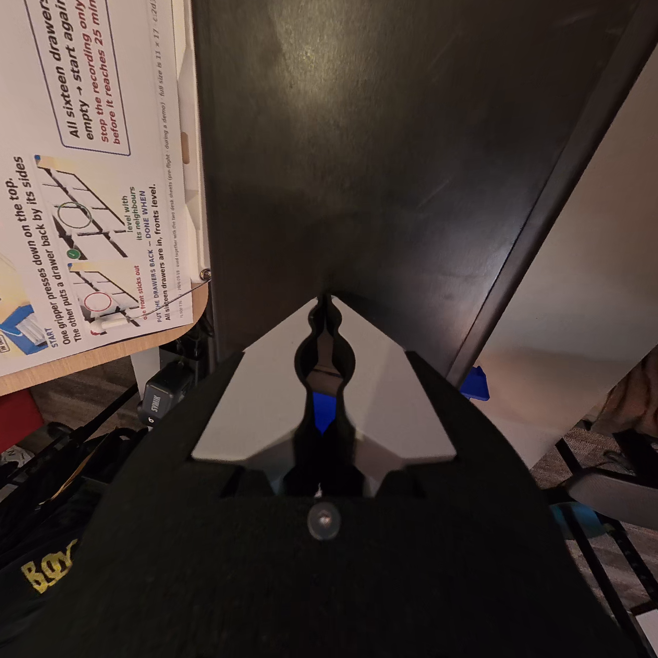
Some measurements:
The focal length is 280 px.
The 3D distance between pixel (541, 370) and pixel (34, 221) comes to 544 mm.
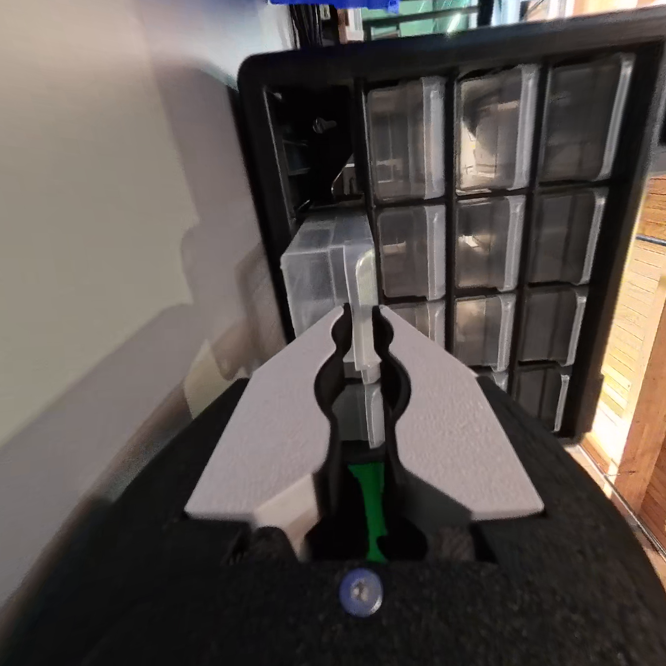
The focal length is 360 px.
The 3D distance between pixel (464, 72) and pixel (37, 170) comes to 184 mm.
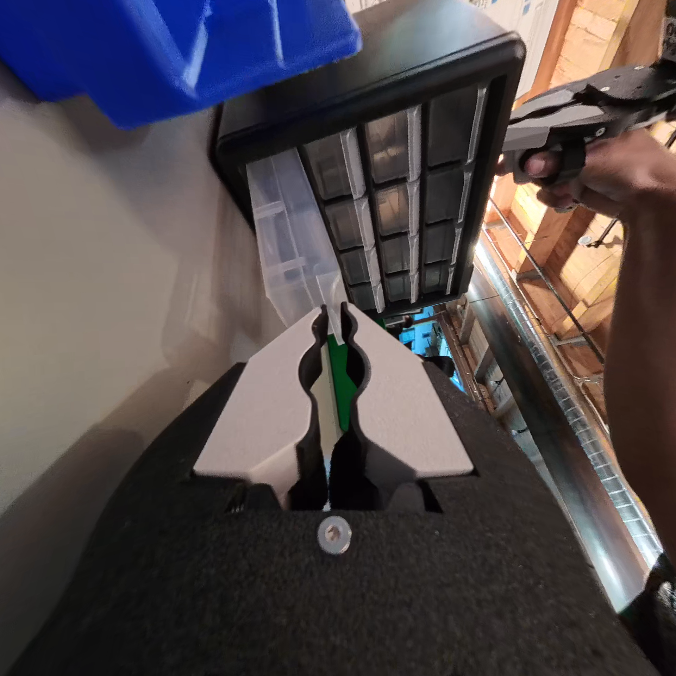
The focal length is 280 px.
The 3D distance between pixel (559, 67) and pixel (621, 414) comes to 4892 mm.
